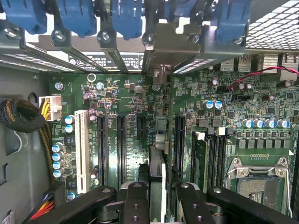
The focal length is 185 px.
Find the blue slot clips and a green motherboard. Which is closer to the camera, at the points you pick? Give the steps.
Blue slot clips: at (126, 18), depth ≈ 7.1 cm
Green motherboard: at (140, 116), depth ≈ 19.3 cm
Depths: 7.1 < 19.3
Closer to the camera: blue slot clips
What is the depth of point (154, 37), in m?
0.084
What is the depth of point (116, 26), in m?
0.073
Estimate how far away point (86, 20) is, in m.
0.070
